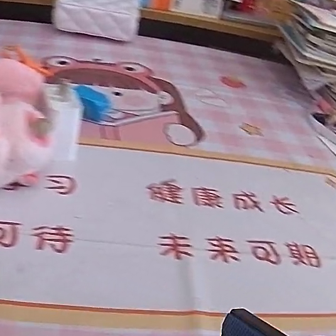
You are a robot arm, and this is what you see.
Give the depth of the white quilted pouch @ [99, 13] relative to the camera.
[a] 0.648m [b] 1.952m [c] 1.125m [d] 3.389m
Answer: [a] 0.648m
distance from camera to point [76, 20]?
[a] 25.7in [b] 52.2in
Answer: [a] 25.7in
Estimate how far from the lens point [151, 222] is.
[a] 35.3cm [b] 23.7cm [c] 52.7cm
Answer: [a] 35.3cm
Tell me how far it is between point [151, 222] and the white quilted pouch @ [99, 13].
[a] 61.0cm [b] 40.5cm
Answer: [b] 40.5cm
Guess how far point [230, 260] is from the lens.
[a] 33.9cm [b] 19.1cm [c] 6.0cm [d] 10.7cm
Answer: [a] 33.9cm
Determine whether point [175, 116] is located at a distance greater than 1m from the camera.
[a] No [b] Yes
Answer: [a] No
